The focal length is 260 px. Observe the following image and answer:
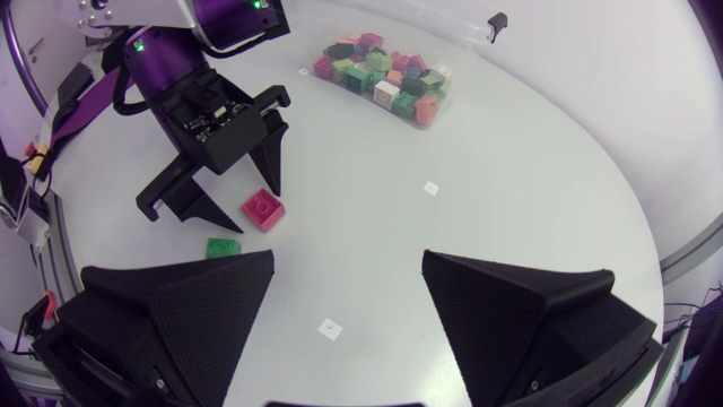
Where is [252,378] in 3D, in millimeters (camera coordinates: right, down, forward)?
(-91, 172, 177)

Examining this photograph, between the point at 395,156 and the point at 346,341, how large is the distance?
224 mm

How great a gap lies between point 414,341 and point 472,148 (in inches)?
10.72

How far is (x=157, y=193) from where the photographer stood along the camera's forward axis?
6.16 inches

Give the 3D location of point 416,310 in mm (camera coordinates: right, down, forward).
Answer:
(63, 116, 225)

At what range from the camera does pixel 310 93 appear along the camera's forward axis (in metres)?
0.38

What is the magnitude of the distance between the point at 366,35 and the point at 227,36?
0.20 metres

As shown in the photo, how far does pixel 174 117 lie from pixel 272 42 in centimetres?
44.6

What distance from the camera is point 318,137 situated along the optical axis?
0.33 meters

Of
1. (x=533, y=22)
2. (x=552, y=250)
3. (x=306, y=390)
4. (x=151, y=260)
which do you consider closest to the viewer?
(x=306, y=390)

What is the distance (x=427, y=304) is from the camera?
8.98 inches

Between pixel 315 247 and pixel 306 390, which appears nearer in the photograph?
pixel 306 390

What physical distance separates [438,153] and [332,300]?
0.755ft

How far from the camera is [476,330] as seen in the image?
67 millimetres

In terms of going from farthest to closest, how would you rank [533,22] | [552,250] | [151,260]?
[533,22], [552,250], [151,260]

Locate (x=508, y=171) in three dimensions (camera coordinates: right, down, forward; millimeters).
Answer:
(232, -29, 327)

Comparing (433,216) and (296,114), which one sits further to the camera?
(296,114)

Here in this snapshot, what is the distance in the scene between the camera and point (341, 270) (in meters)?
0.24

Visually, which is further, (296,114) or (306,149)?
(296,114)

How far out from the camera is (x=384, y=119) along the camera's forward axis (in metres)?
0.36

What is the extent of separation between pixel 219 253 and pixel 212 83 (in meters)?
0.16

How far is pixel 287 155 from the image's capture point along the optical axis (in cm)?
31.2

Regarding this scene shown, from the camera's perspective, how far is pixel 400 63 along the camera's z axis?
0.28 metres
